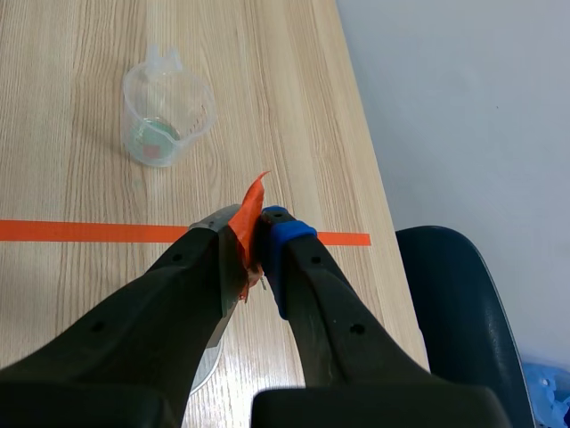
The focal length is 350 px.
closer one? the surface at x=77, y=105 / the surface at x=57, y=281 The surface at x=57, y=281.
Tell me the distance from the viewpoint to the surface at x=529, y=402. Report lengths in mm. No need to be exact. 529 millimetres.
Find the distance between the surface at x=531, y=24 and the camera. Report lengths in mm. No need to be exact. 725 millimetres.
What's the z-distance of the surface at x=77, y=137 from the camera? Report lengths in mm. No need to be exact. 378 millimetres.
